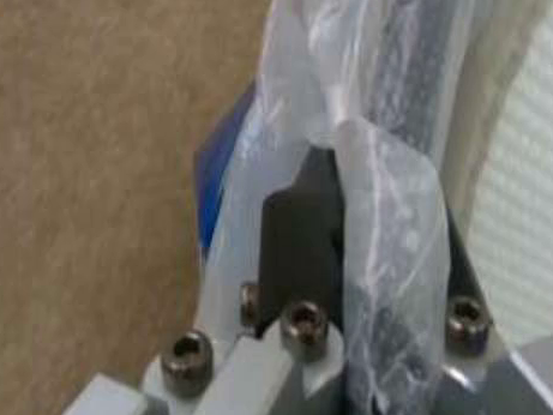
### the point at (168, 43) or the point at (442, 318) nearer to camera
The point at (442, 318).

### What is the depth value of the point at (155, 329) in cm?
38.7cm.

### I'd like the distance from the camera to the point at (208, 95). (in cm)
43.3cm.

### Let me know whether the point at (20, 31) is farther from the camera than 20cm. (Y/N)
Y.

### depth from camera for the point at (524, 173)
(in cm)
15.6cm.

### At what distance from the camera does the point at (192, 20) appear in cm?
44.2cm.

### how far between the point at (524, 173) and the point at (168, 43)
(in cm)
32.4cm.

